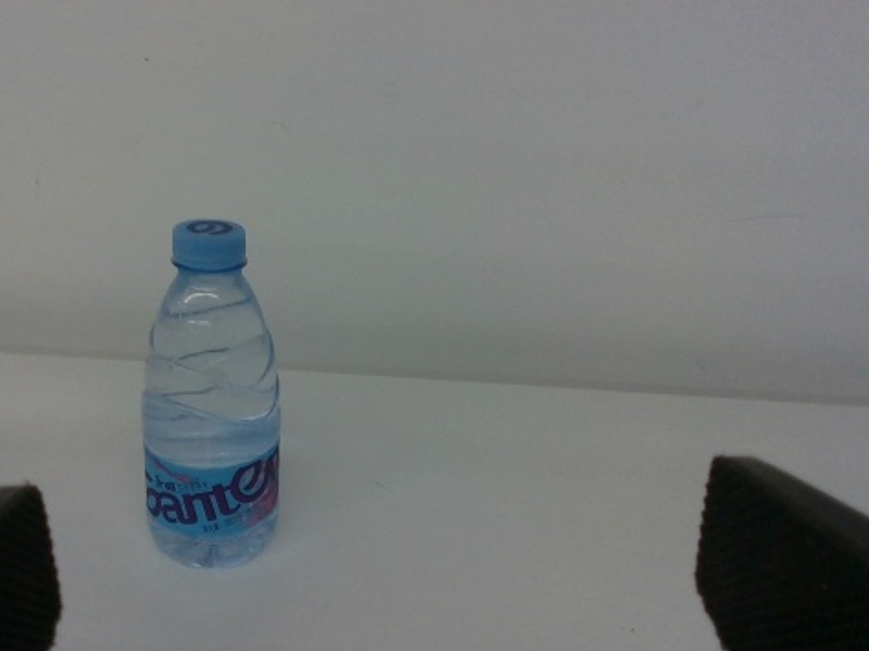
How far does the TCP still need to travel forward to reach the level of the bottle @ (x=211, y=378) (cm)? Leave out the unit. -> 23.2
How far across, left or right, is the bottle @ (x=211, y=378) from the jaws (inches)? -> 2.6 to the left
